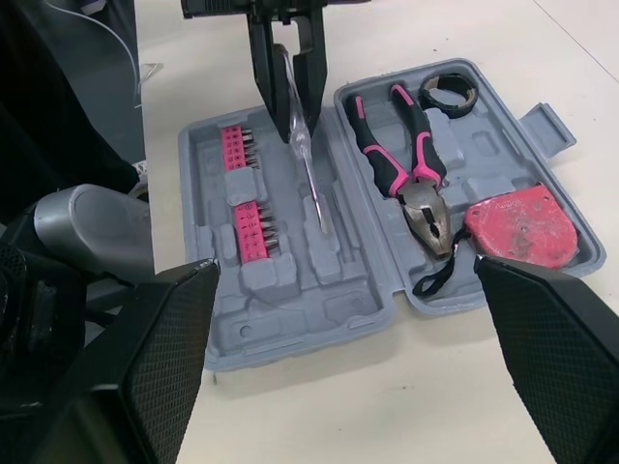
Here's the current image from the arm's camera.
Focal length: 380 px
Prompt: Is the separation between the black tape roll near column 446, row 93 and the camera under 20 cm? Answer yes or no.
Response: no

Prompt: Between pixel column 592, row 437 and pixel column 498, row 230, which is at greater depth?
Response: pixel column 498, row 230

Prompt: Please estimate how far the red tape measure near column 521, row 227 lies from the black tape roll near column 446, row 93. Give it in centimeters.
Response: about 13.7 cm

